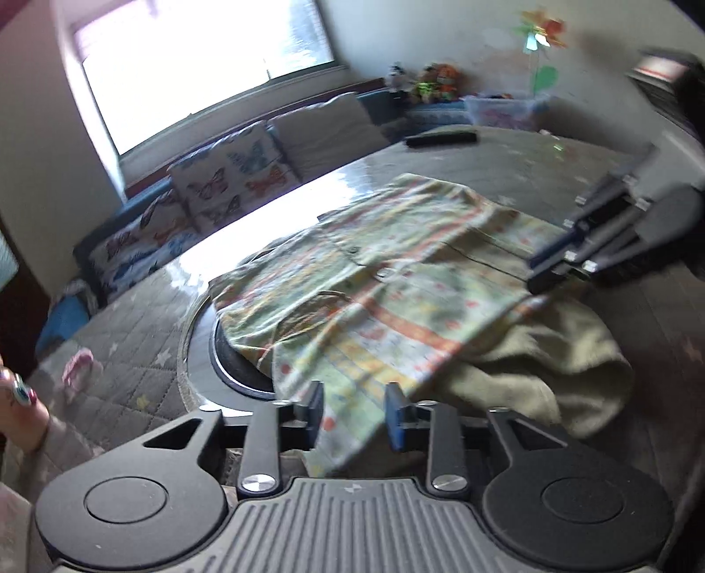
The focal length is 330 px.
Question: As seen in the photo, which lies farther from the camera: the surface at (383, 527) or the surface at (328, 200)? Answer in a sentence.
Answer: That's the surface at (328, 200).

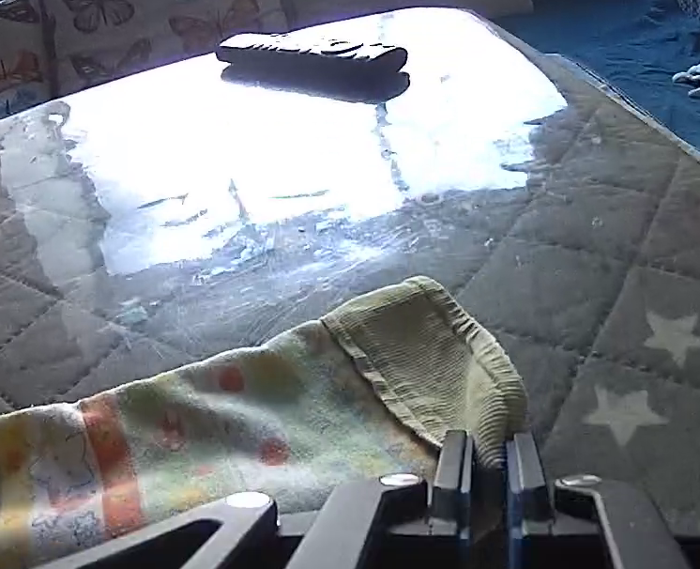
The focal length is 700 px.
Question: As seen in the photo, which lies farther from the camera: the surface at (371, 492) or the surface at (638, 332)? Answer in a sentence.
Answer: That's the surface at (638, 332).

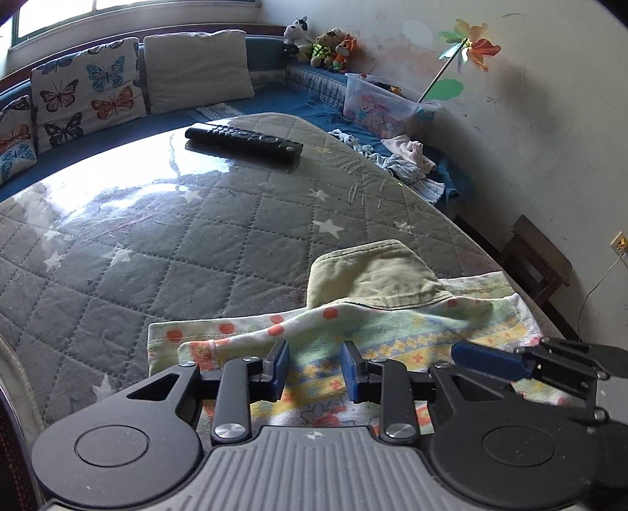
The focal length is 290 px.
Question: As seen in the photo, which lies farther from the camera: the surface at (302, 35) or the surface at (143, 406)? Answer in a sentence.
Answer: That's the surface at (302, 35).

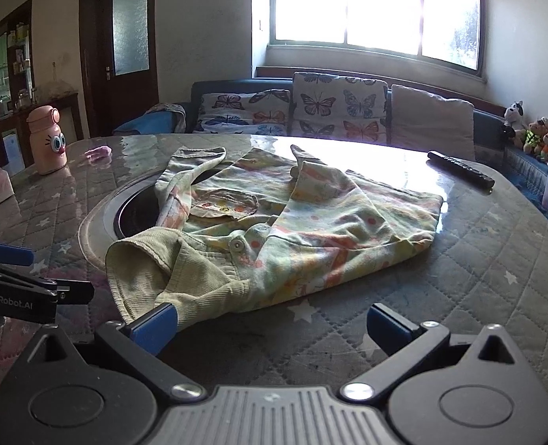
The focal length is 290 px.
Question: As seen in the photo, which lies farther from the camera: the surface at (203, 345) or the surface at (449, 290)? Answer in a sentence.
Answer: That's the surface at (449, 290).

